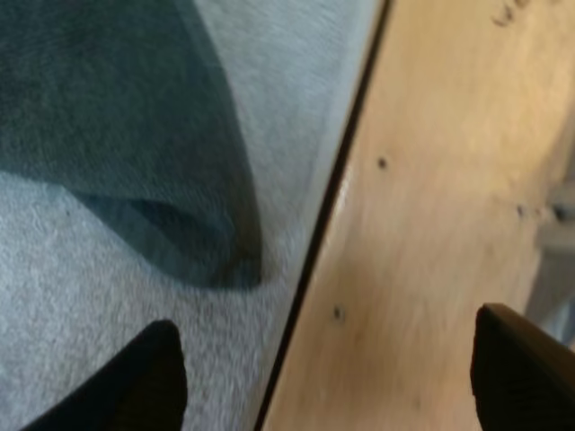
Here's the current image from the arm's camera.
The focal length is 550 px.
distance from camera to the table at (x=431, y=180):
209 mm
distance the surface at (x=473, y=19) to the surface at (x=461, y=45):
12 mm
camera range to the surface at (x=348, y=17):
206 mm
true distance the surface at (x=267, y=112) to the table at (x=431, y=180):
67 mm
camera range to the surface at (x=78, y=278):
193 mm
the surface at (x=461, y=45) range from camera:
212 mm
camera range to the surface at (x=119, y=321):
194 mm
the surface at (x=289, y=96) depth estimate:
202 mm
